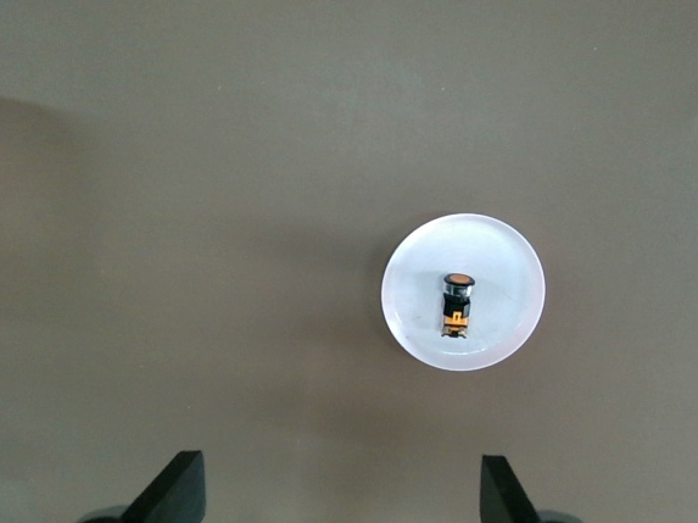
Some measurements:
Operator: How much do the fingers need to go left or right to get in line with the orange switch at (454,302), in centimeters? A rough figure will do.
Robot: right 10
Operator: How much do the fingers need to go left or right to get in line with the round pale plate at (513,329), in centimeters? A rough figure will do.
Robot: right 17
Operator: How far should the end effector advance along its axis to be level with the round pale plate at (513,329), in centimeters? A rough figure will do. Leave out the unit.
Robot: 39
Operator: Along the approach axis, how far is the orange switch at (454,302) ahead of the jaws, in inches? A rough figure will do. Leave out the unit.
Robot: 14
